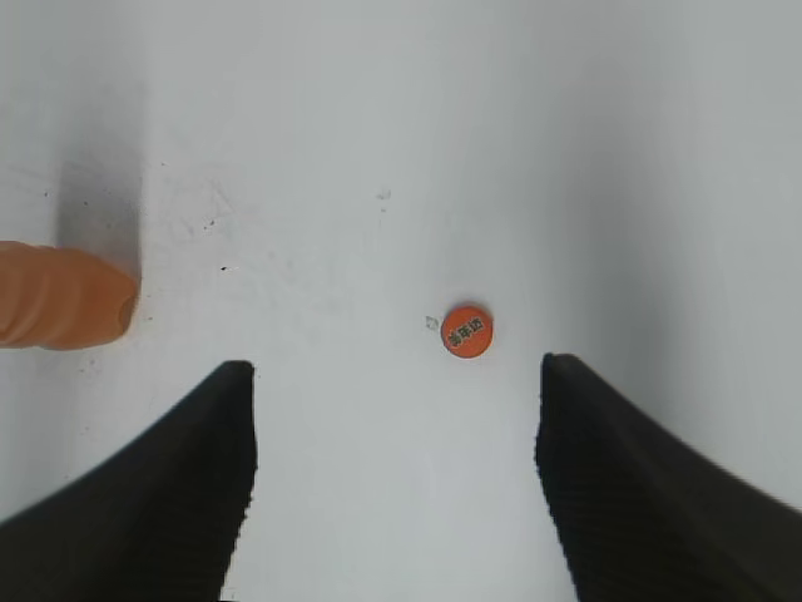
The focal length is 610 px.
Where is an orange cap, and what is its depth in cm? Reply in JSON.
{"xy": [466, 331], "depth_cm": 34.0}
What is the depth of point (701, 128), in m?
0.340
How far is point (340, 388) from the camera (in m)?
0.363
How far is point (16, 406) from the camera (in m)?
0.397
